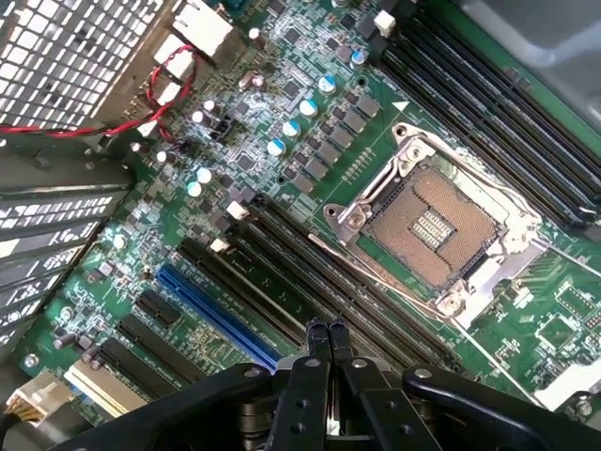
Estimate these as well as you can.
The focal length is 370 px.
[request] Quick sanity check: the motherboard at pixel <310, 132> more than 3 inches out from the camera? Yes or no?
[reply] Yes
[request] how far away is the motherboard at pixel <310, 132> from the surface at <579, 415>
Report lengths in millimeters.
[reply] The real-world distance between the surface at <579, 415> and the motherboard at pixel <310, 132> is approximately 218 millimeters.
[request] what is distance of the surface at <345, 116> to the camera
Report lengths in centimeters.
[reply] The surface at <345, 116> is at a depth of 19 centimeters.
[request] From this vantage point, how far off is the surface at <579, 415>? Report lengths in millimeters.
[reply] From where the picture was taken, the surface at <579, 415> is about 206 millimeters away.
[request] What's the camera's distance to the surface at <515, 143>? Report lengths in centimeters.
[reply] Along the camera's viewing axis, the surface at <515, 143> is 19 centimeters out.
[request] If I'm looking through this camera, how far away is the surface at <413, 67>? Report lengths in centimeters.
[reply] In this image, the depth of the surface at <413, 67> is roughly 18 centimeters.
